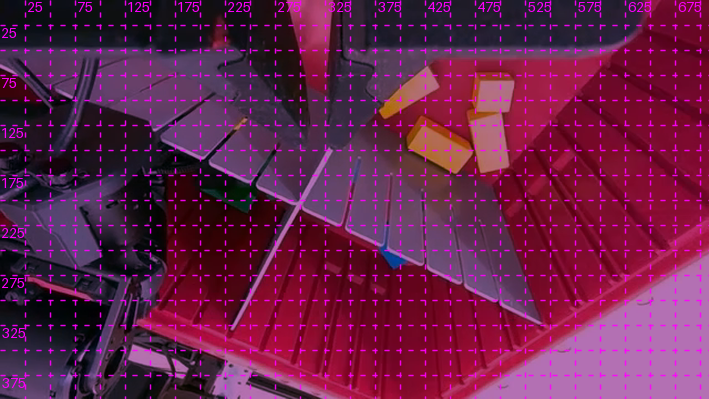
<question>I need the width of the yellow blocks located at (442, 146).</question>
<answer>Roughly 3.5 cm.</answer>
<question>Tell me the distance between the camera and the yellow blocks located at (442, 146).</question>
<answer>Roughly 35.0 cm.</answer>
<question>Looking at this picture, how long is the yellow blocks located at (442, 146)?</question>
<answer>Roughly 6.3 cm.</answer>
